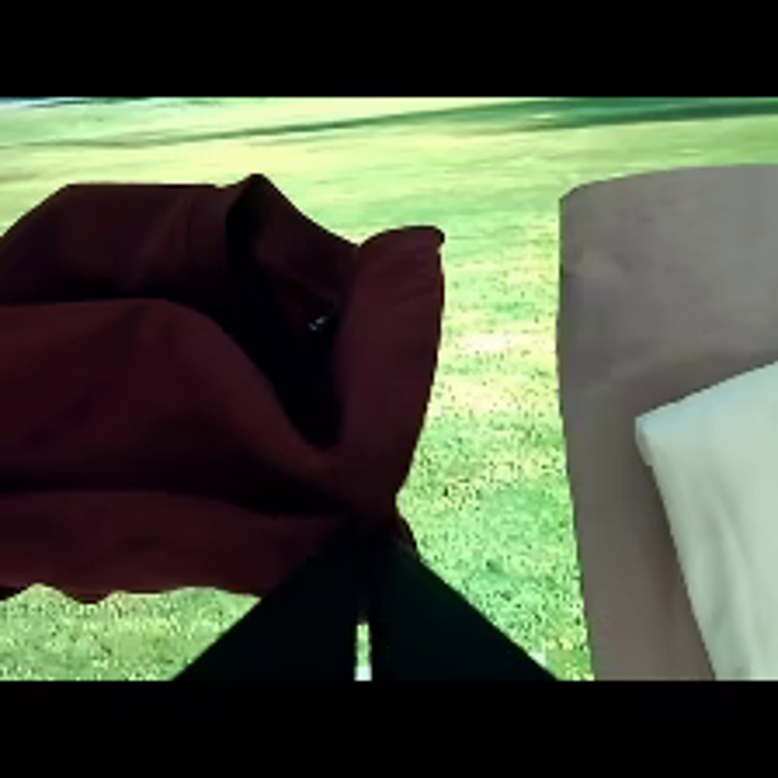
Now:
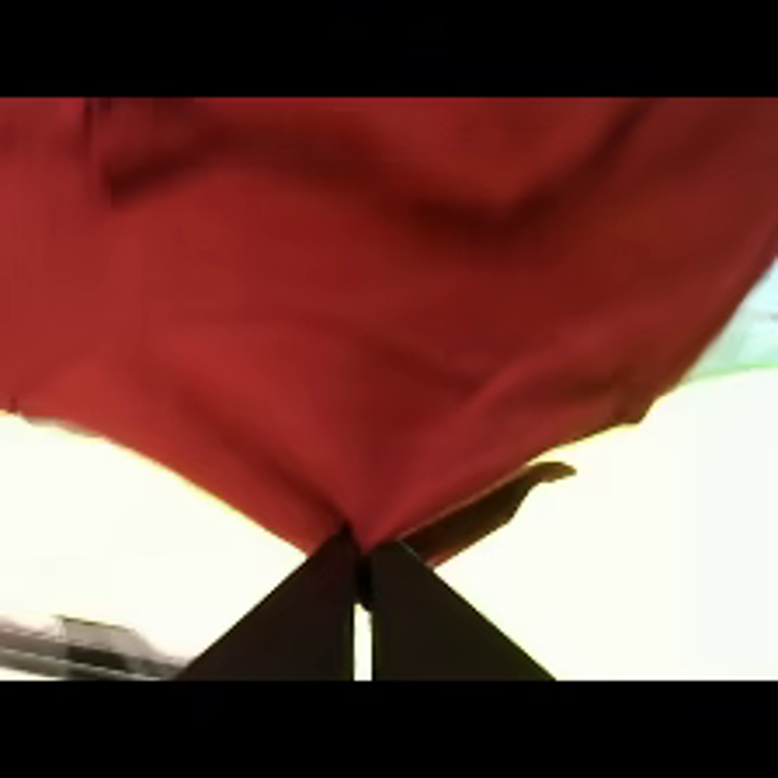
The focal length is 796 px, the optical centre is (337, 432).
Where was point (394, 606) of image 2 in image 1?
on the gripper
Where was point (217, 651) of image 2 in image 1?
on the gripper
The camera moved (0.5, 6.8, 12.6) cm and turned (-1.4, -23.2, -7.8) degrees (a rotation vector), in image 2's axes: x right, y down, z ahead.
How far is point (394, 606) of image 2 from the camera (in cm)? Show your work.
Same point in image 1: it moves with the camera, so can't triangulate
Depth by eye ≈ 12.2 cm
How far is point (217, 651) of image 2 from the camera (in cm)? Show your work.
Same point in image 1: it moves with the camera, so can't triangulate
Depth by eye ≈ 11.5 cm
